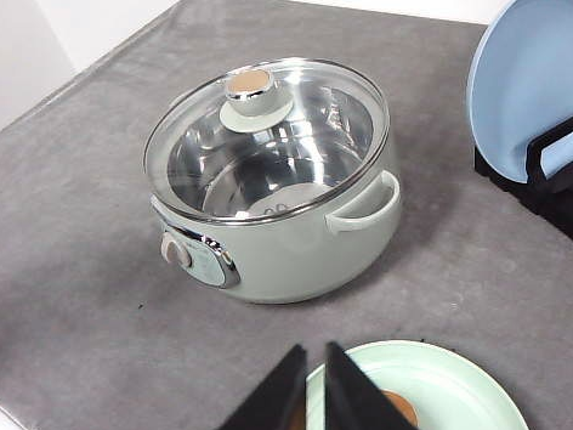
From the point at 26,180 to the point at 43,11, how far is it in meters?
0.966

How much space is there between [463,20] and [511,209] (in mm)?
405

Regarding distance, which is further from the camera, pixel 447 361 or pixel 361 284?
pixel 361 284

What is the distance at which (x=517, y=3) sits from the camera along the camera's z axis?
49.6cm

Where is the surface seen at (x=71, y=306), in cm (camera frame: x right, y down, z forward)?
(-23.6, 10.1, 61.6)

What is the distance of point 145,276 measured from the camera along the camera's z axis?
2.041ft

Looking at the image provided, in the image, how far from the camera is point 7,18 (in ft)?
4.881

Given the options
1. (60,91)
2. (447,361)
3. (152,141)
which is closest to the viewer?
(447,361)

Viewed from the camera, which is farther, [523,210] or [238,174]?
[238,174]

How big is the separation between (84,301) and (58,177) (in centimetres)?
24.5

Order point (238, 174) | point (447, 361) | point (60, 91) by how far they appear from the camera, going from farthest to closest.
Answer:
point (60, 91)
point (238, 174)
point (447, 361)

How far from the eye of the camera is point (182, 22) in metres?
1.047

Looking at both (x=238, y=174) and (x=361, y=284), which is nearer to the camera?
(x=361, y=284)

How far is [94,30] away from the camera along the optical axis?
1495 mm

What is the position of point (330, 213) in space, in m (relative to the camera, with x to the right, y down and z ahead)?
(0.037, -0.002, 0.458)

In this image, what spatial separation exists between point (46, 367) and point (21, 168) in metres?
0.369

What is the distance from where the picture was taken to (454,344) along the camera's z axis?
1.578 ft

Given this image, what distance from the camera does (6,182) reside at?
80.8cm

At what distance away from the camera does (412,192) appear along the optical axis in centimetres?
61.9

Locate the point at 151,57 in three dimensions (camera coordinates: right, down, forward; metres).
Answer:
(-0.234, -0.273, 0.979)

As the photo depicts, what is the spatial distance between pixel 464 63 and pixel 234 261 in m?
0.480

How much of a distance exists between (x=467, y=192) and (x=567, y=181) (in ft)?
0.326

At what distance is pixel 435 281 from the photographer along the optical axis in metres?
0.531
